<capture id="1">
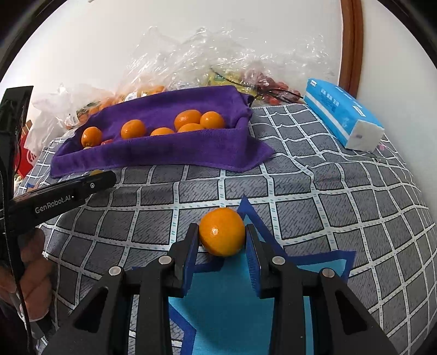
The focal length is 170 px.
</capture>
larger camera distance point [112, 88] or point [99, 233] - point [112, 88]
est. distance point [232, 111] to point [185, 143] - 0.094 meters
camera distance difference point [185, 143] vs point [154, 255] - 0.060 meters
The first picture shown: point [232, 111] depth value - 0.224 meters
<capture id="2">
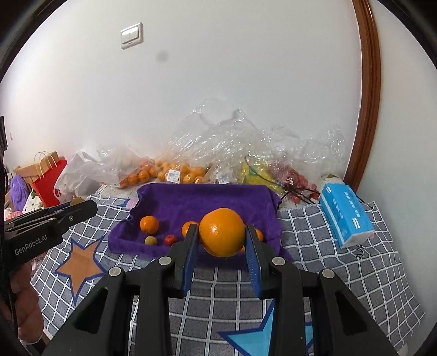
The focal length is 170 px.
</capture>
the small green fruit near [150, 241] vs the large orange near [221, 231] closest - the large orange
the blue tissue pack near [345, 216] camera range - 0.281 meters
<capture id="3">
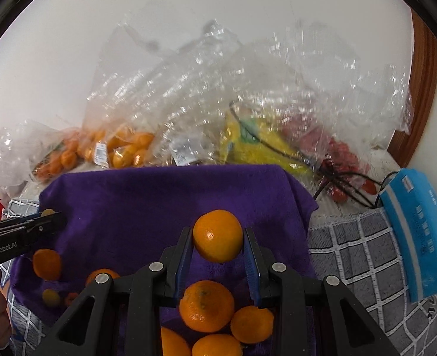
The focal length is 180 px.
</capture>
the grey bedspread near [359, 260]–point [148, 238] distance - 0.227 meters
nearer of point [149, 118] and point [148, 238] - point [148, 238]
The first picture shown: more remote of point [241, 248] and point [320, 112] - point [320, 112]
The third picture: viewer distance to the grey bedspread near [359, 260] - 0.134 meters
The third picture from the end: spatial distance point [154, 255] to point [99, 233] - 0.070 meters
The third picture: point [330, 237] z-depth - 0.160 meters
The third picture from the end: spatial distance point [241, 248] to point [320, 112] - 0.268 meters
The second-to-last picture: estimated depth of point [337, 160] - 0.492 meters
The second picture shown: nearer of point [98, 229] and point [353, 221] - point [353, 221]
